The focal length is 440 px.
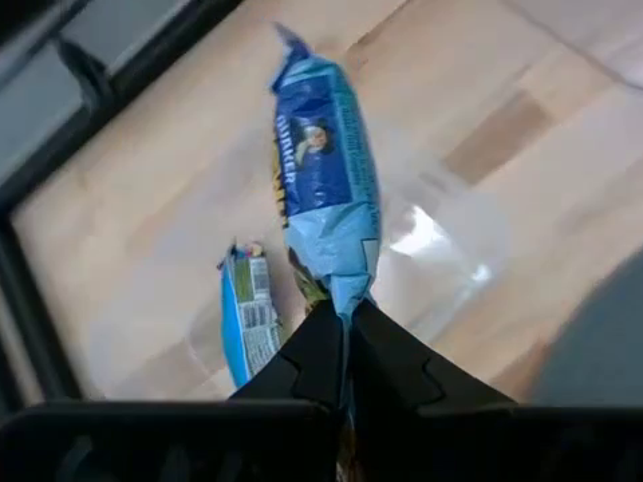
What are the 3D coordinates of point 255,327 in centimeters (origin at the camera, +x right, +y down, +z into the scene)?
(-3.9, 5.0, 25.1)

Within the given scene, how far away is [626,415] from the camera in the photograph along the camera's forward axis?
3.6cm

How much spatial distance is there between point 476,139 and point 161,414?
270 millimetres

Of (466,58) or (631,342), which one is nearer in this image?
(631,342)

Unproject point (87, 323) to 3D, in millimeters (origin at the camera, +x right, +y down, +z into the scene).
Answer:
(-179, 63, 324)

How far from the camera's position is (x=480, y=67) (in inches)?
10.88

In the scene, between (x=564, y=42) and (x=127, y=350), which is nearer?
(x=564, y=42)

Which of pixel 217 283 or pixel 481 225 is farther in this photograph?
pixel 217 283

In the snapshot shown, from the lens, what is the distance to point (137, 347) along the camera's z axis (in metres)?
0.309

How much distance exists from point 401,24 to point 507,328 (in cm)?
20.8

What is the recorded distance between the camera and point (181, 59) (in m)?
0.336

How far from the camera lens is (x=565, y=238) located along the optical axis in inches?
9.76

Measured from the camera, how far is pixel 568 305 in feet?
0.793

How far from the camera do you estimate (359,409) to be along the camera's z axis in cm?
8.6

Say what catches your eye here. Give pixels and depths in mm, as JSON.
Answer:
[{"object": "wooden table", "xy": [145, 255], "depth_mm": 319}, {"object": "blue granola bar", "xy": [327, 166], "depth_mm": 98}]

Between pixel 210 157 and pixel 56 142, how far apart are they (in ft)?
0.439

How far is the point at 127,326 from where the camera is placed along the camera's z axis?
12.36 inches
